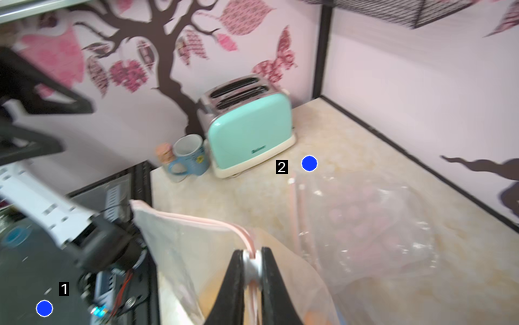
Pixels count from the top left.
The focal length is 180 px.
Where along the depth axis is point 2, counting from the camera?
About 54 centimeters
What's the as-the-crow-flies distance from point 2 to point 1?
About 70 centimeters
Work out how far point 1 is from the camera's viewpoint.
About 39 centimeters
